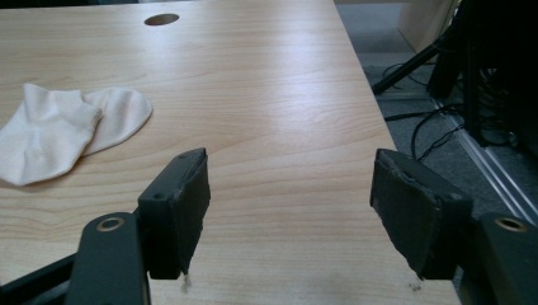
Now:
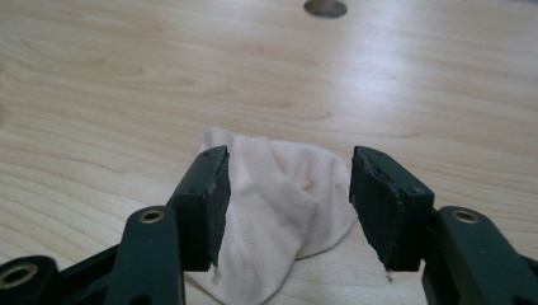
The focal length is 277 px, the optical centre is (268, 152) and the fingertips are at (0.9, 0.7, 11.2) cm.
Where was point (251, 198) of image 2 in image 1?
[57, 123]
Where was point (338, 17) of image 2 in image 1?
[168, 23]
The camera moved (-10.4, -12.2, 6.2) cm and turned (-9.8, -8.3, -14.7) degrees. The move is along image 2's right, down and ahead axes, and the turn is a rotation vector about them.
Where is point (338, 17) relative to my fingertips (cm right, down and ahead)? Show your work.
Same point in image 1: (168, 23)
Lens distortion: small
Corrected for the turn = (168, 23) rotated by (9.8, 8.3, 14.7) degrees = (247, -53)
Disparity in x = 247 - 338 = -91 px
Pixels from centre = 247 - 268 = -21 px
Depth = (focal length * move right - pixels from centre * move ahead) / disparity = (277 * (-10.4) - (-21) * 6.2) / (-91) = (-2880.8 - (-130.2)) / (-91) = -2750.6 / (-91) = 30.2 cm
Right of the camera = (x - centre x) * depth / focal length = (338 - 268) * 30.2 / 277 = 7.6 cm
Down from the camera = (y - centre y) * depth / focal length = (17 - 152) * 30.2 / 277 = -14.7 cm
Offset = (right, down, depth) - fingertips = (7.6, -14.7, 30.2) - (0.9, 0.7, 11.2) = (6.7, -15.4, 19.0) cm
Would closing now pinch that exact spot? no
